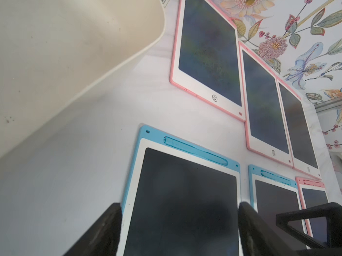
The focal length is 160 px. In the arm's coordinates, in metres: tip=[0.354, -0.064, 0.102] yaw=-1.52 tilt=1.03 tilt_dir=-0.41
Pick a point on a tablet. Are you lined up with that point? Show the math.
Tablet: pixel (185, 204)
Spot straight below the gripper: (127, 205)
Gap right in the picture ~ 0.071 m
Gap up in the picture ~ -0.001 m
Picture right, in the arm's axes = (cos(yaw), sin(yaw)) = (cos(-1.52), sin(-1.52)) = (0.051, -0.999)
Picture up, in the arm's axes = (-sin(yaw), cos(yaw)) = (0.999, 0.051)
Move = gap right * picture right + gap up * picture up = 0.071 * (0.051, -0.999) + (-0.001) * (0.999, 0.051) = (0.003, -0.071) m
Goal = tip + move = (0.354, -0.064) + (0.003, -0.071) = (0.357, -0.135) m
Length of the move = sqrt(0.003**2 + (-0.071)**2) = 0.071 m
Lined up (within 0.02 m)? 0.071 >= 0.02, so no
